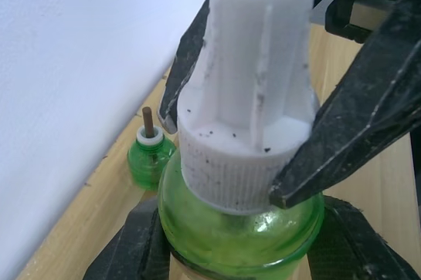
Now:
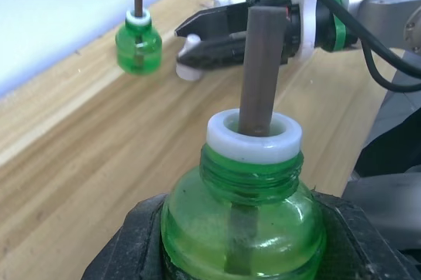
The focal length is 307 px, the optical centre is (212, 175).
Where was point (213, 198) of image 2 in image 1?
moved
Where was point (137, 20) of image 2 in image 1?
[149, 140]
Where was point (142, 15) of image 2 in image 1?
[154, 134]
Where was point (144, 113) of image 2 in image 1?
hidden
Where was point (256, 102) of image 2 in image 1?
moved
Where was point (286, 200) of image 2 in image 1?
moved
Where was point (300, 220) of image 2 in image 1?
moved
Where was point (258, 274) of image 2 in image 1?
moved
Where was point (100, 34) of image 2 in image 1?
[104, 153]
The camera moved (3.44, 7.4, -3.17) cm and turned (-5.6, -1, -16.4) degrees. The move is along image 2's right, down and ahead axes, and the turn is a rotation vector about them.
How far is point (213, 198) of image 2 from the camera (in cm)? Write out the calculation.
Same point in image 1: it moved, so can't triangulate
Depth ≈ 7.1 cm
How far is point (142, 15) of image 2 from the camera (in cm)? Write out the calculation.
Same point in image 1: (154, 134)
Lens distortion: small
Without the rotation = (154, 134) rotated by (5.6, 1, 16.4) degrees = (177, 89)
Parallax in y = 89 - 15 = 74 px
Pixels from centre = 89 - 175 = -86 px
Depth = (focal length * move down - pixels from centre * move ahead) / parallax = (307 * 7.4 - (-86) * (-3.17)) / 74 = (2271.8 - 272.62) / 74 = 1999.18 / 74 = 27.0 cm
